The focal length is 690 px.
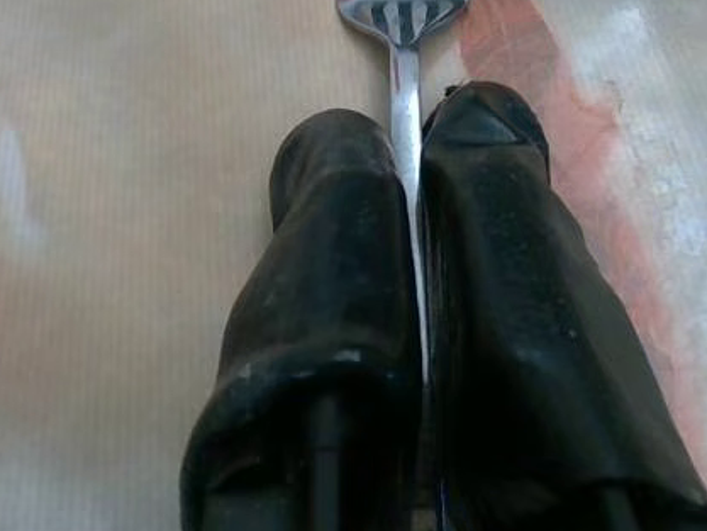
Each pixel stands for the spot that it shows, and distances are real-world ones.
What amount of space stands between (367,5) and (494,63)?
0.077 ft

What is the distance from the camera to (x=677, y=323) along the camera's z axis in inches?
3.72

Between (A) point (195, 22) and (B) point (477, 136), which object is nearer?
(B) point (477, 136)

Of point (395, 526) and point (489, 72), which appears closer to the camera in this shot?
point (395, 526)

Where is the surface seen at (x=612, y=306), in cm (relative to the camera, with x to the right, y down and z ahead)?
(2.5, 0.4, 6.6)

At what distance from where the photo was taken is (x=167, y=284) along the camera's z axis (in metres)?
0.101

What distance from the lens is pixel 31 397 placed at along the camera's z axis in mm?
97

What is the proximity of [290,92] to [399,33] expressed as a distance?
0.068ft

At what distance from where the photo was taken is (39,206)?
106 millimetres

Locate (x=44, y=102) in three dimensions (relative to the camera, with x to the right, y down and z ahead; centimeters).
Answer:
(-5.1, -2.7, 11.3)

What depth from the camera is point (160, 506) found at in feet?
0.301

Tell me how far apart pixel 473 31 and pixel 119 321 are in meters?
0.073

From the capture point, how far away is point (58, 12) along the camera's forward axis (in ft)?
0.391

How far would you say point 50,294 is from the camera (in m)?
0.101

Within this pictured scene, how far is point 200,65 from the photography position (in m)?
0.113

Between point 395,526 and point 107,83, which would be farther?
point 107,83

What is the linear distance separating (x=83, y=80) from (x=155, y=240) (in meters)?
0.033

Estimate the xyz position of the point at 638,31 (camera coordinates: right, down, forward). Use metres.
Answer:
(0.047, -0.039, 0.110)

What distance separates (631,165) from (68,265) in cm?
8.6

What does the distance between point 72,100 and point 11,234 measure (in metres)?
0.024

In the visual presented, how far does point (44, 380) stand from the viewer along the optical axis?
0.319ft
